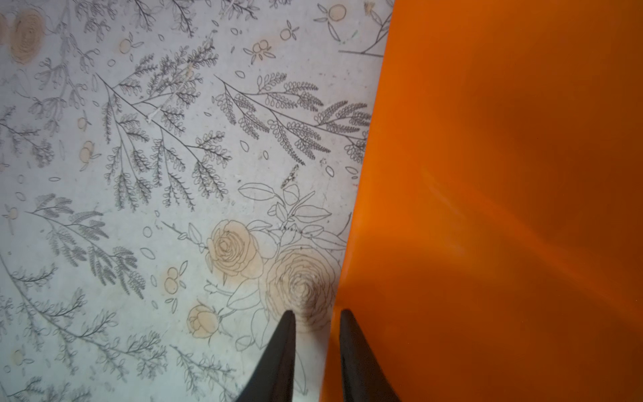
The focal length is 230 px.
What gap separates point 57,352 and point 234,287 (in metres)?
0.132

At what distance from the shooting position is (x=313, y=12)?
11.4cm

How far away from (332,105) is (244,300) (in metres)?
0.101

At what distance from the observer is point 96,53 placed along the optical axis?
14.8 centimetres

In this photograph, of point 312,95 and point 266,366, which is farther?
point 312,95

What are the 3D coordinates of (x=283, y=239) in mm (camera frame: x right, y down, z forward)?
(-17, 20, 111)

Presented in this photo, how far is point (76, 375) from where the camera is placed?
5.36 inches

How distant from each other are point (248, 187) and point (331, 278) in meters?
0.059

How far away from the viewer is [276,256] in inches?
4.37

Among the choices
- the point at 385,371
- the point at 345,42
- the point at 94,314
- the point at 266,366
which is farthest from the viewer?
the point at 94,314

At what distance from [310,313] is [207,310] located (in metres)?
0.057

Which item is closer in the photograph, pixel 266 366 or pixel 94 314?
pixel 266 366

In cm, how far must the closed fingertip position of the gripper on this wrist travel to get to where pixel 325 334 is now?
1.4

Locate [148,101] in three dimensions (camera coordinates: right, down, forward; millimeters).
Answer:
(-102, -53, 136)

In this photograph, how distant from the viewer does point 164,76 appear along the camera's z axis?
13.4 centimetres

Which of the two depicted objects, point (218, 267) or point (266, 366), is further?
point (218, 267)

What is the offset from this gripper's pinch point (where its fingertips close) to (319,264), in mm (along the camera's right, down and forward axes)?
(2, -20, 11)

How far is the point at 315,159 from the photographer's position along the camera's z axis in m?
0.109

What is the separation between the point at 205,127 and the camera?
0.410ft

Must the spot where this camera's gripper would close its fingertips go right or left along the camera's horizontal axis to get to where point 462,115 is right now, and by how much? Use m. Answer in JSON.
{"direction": "right", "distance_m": 0.057}

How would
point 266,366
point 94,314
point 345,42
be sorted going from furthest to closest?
point 94,314, point 345,42, point 266,366

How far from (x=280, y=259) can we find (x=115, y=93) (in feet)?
0.474

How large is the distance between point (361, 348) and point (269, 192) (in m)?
0.074

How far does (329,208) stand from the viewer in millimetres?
106

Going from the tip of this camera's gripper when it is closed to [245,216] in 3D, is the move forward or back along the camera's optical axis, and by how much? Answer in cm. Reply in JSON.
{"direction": "forward", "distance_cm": 2.2}

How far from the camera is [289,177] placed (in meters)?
0.112

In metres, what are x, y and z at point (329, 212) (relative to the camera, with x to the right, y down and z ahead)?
(0.005, 0.008, 0.106)
